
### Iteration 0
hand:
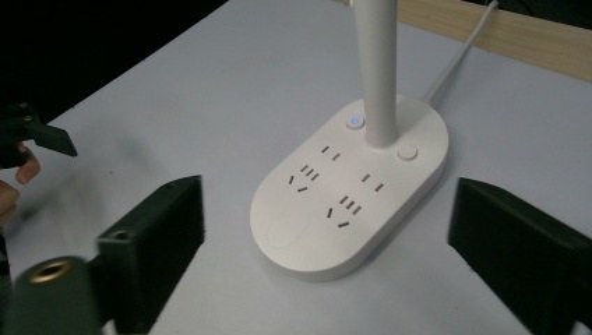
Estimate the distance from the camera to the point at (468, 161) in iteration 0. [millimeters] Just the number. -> 249

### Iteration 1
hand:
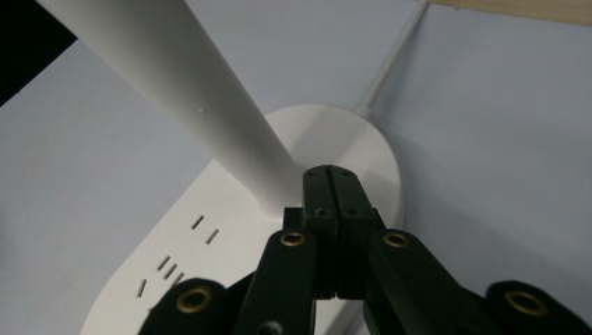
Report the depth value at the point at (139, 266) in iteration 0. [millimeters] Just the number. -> 61
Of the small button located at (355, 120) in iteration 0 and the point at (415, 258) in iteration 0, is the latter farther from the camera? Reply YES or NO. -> NO

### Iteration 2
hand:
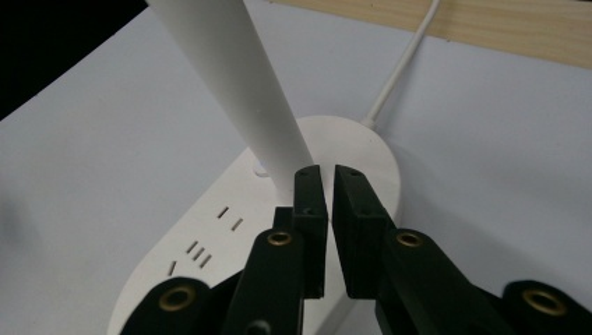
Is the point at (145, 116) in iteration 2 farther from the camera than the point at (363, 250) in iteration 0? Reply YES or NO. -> YES
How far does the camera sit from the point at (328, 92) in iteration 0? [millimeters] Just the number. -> 333
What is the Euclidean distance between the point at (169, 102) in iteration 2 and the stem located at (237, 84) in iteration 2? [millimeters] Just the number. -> 232
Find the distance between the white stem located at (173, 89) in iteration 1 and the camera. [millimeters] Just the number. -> 72
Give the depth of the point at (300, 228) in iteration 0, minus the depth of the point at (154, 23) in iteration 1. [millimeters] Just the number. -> 159
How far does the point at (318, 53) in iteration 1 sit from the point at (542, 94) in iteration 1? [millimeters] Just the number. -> 136
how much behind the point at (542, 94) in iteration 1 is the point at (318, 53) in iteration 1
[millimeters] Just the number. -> 70
